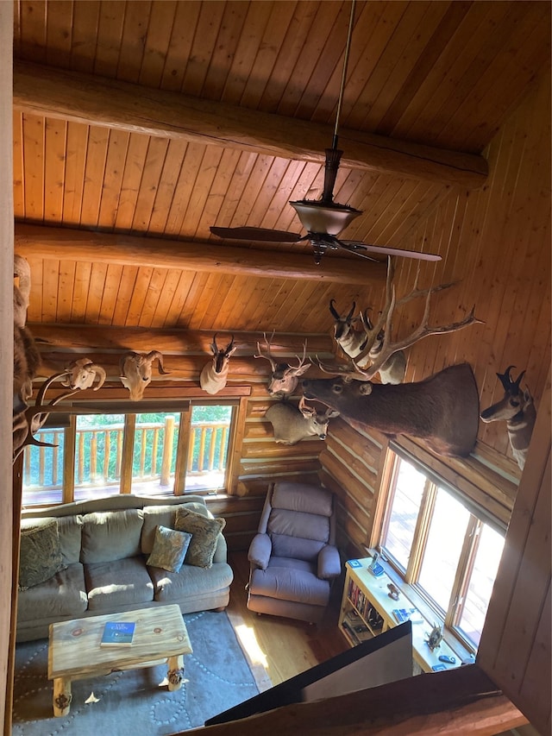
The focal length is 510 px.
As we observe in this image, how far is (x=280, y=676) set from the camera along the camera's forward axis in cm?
507

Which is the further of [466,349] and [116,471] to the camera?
[116,471]

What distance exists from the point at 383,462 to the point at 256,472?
1985 millimetres

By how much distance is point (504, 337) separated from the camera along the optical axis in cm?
419

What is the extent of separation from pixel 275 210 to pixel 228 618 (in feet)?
14.6

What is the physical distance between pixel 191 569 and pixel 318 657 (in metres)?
1.65

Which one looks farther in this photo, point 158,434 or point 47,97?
point 158,434

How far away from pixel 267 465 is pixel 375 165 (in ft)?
14.3

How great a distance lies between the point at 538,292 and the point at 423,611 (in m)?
3.24

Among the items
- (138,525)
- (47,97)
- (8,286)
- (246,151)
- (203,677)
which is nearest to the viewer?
(8,286)

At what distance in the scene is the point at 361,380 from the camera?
470 centimetres

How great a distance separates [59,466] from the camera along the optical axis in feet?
20.6

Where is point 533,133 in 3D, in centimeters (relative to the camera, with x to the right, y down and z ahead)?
(199, -181, 398)

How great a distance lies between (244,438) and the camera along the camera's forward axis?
6949mm

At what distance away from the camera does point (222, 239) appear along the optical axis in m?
4.98

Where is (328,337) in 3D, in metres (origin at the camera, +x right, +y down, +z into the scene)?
(0.70, -0.41, 6.93)

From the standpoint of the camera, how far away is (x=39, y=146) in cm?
372

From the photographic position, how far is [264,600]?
18.9 feet

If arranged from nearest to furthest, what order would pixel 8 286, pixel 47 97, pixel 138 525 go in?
pixel 8 286 → pixel 47 97 → pixel 138 525

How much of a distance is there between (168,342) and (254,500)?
2.58 meters

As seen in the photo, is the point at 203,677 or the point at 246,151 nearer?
the point at 246,151

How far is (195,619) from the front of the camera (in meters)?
5.74

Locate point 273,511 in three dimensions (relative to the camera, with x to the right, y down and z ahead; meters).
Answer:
(-0.03, 1.82, 6.53)
